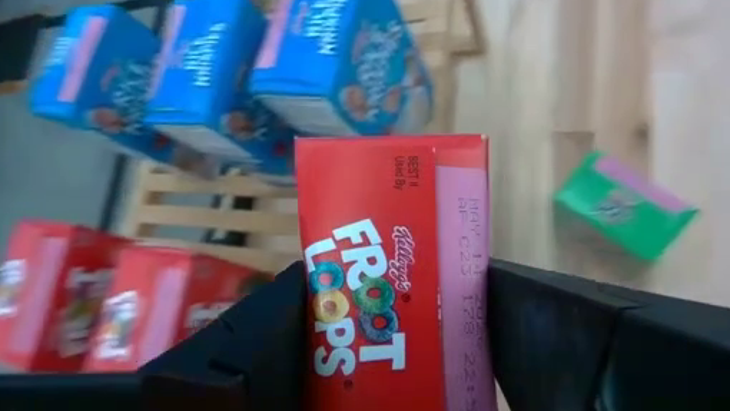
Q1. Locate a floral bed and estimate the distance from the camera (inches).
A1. can't see any floral bed

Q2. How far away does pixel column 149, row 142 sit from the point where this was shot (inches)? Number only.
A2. 11.8

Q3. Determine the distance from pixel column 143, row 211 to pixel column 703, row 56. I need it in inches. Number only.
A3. 21.0

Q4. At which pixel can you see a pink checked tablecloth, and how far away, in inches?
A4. no pink checked tablecloth in this image

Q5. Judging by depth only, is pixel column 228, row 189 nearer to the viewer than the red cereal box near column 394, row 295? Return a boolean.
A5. false

